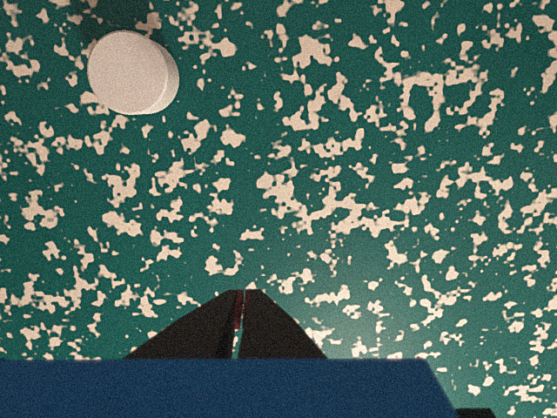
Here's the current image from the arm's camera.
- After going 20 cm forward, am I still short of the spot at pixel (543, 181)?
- Nope.
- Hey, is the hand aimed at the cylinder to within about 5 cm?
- Nope.
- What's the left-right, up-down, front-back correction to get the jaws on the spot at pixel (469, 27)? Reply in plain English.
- In the end effector's own frame, reaching the spot at pixel (469, 27) takes a move of 11.5 cm to the right, 10.3 cm up and 10.1 cm forward.
